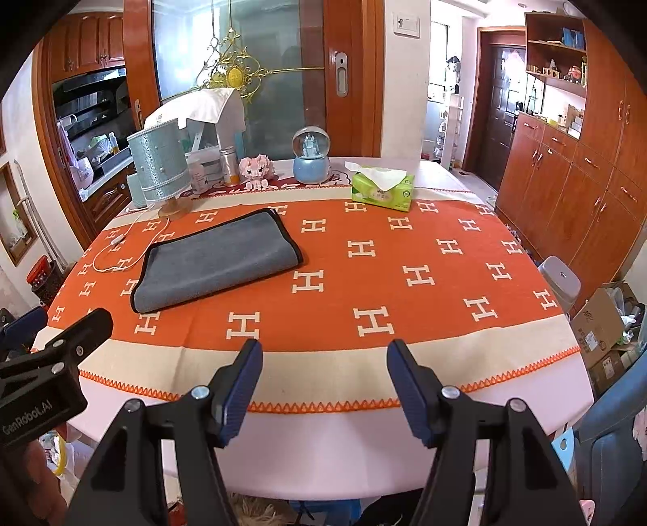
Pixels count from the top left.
Question: Which sits closer to the camera, the point at (x=494, y=132) or the point at (x=288, y=434), in this frame?
Answer: point at (x=288, y=434)

Question: Tell me how far into the scene the point at (x=323, y=238) sits, measured from the camera. (Unit: cm) Roughly is fine.
Answer: 45

Question: Okay, the point at (x=216, y=138) versus the point at (x=125, y=302): which one's closer to the camera?
Answer: point at (x=125, y=302)

Question: How far from the camera would you say the point at (x=226, y=115) is? (Unit: cm) Roughly is fine.
Answer: 59

Question: For this image, is the point at (x=419, y=240) less than 30 centimetres away from the camera? Write 1 for yes and 0 for no.
Answer: 0

Question: I'd like to know the distance between the point at (x=288, y=434) and the point at (x=216, y=138). (Unit: cm) Roughly is fine.
Answer: 74

